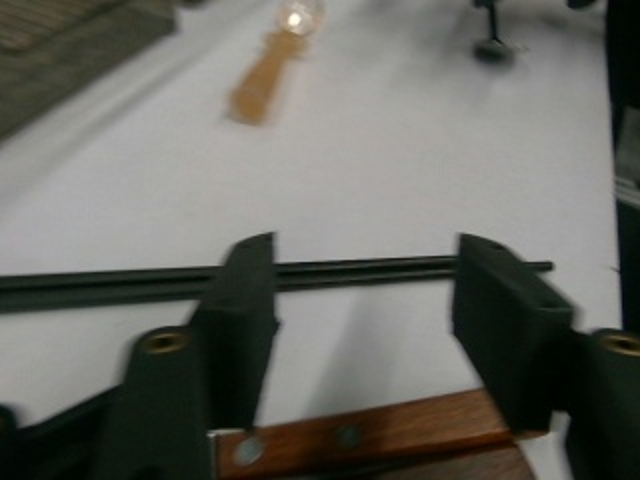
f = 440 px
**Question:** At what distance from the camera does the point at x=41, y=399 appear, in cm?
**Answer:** around 12.7cm

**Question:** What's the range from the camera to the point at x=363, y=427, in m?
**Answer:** around 0.120m

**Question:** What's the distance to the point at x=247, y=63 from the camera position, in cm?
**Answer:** around 25.3cm

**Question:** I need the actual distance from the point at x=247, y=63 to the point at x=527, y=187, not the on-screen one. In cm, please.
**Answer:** around 16.8cm

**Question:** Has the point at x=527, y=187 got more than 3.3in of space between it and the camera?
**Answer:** yes

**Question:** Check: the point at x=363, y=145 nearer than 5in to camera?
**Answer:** no

